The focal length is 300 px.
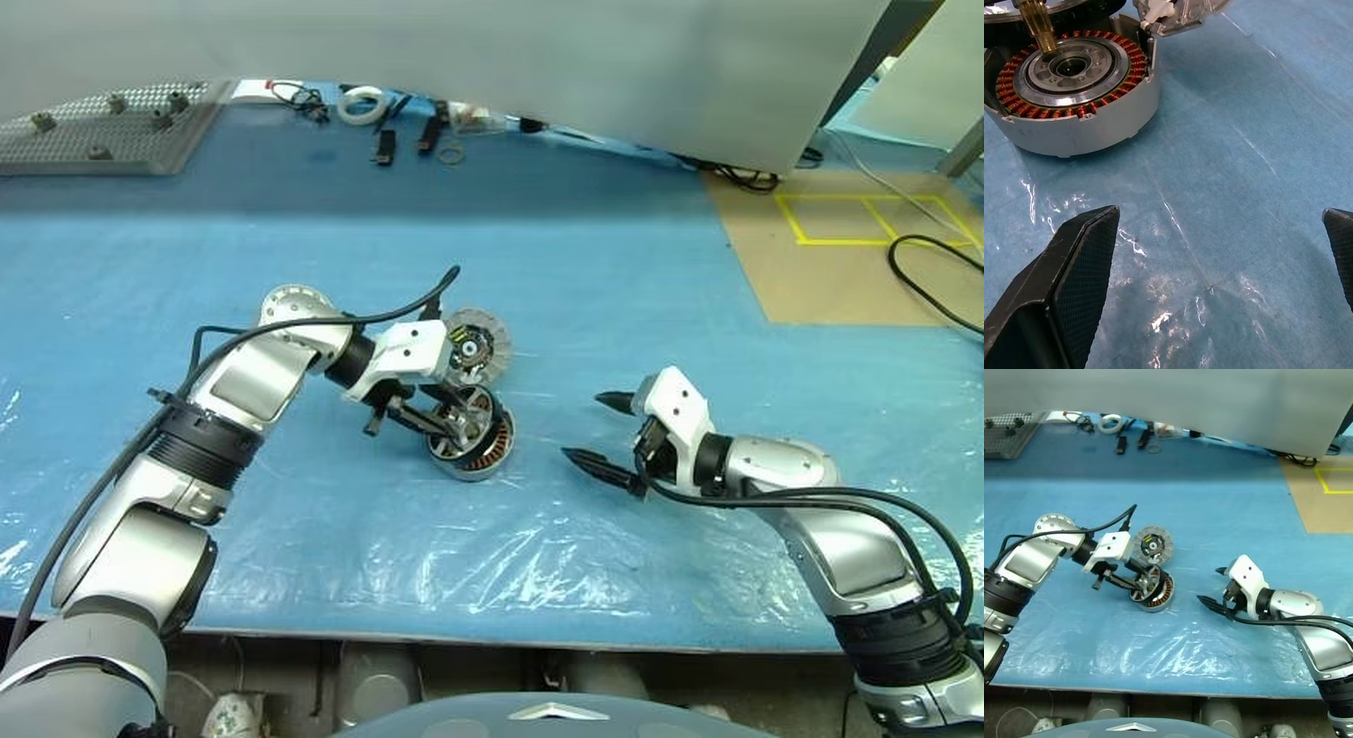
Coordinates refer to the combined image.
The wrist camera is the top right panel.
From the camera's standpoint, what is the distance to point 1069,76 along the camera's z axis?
0.168 m

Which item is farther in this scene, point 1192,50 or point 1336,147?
point 1192,50

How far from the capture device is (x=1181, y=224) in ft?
0.457

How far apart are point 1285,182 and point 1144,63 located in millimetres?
97

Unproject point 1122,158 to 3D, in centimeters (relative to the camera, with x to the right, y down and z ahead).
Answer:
(-2.4, -1.3, 16.2)

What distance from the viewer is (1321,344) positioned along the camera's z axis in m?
0.109

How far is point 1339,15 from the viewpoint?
23.3cm

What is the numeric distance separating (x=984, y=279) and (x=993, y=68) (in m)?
0.109

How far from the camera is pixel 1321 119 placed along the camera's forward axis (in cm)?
17.0

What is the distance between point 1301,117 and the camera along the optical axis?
173 mm

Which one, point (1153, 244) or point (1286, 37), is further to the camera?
point (1286, 37)

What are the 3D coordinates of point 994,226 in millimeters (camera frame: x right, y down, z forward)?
(-80, 19, 145)

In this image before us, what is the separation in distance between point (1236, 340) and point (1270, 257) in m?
0.037

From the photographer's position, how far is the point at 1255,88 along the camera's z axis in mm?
189

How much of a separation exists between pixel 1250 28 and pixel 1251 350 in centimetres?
21.8

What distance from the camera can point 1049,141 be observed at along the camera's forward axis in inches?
5.68

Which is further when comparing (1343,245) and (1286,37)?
(1286,37)
